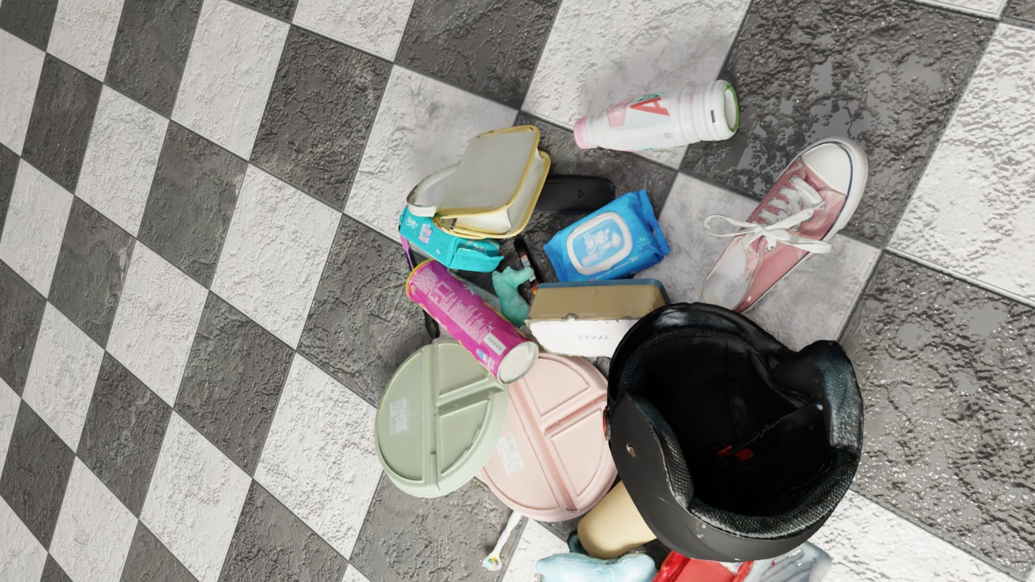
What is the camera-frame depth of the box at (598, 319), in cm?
90.7
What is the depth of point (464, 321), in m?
0.97
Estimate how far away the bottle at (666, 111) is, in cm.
90.0
